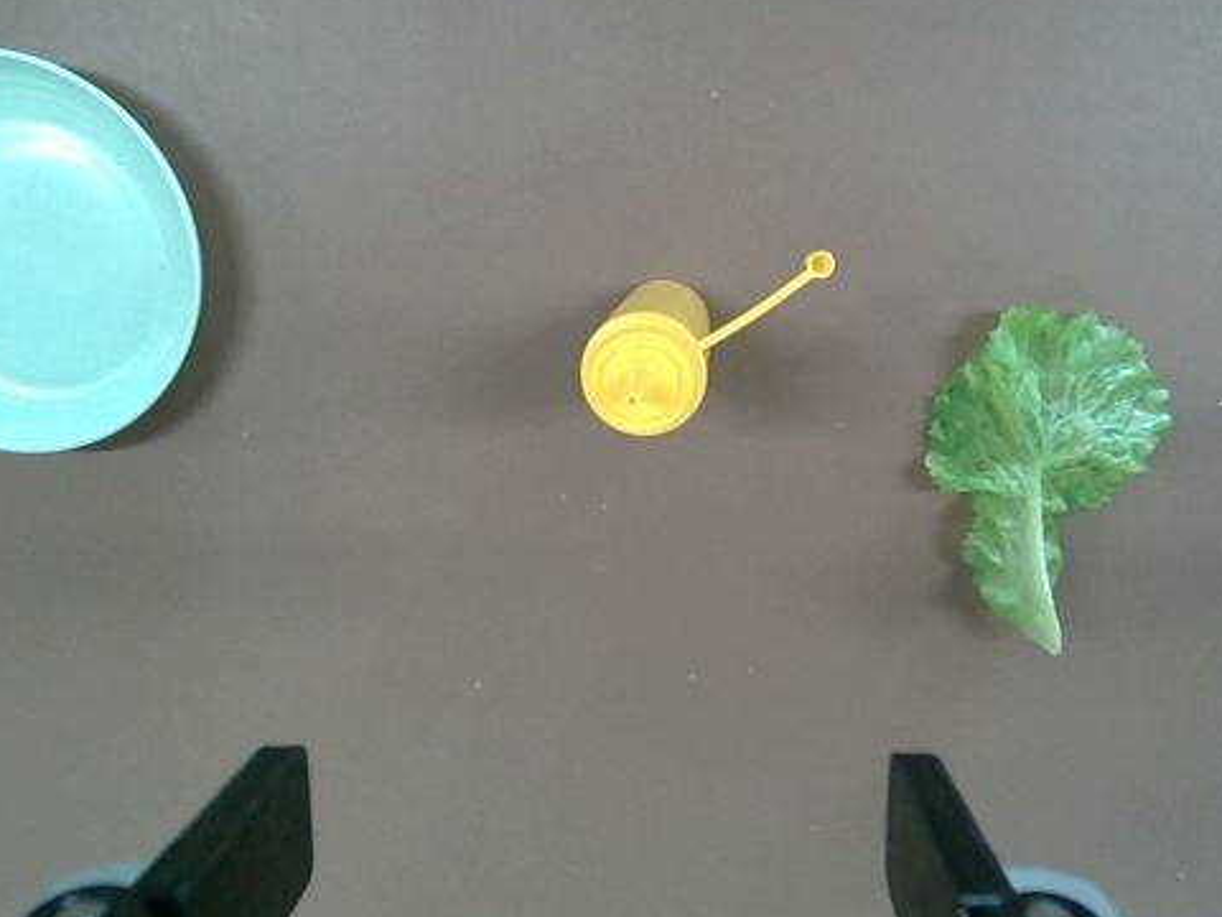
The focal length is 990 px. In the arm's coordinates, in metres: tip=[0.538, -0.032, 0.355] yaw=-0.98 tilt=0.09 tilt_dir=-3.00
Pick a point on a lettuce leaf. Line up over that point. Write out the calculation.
Lettuce leaf: at (1055, 413)
Spot straight below the gripper: (674, 395)
Error right in the picture ≈ 0.190 m
Error up in the picture ≈ -0.006 m
Picture right, in the arm's axes = (cos(yaw), sin(yaw)) = (cos(-0.98), sin(-0.98)) = (0.557, -0.830)
Picture up, in the arm's axes = (-sin(yaw), cos(yaw)) = (0.830, 0.557)
Move = error right × picture right + error up × picture up = 0.190 × (0.557, -0.830) + (-0.006) × (0.830, 0.557) = (0.101, -0.161) m
Goal = tip + move = (0.538, -0.032) + (0.101, -0.161) = (0.639, -0.193) m
Length of the move = √(0.101² + (-0.161)²) = 0.190 m
Lined up before moving (within 0.02 m)? 0.190 ≥ 0.02, so no
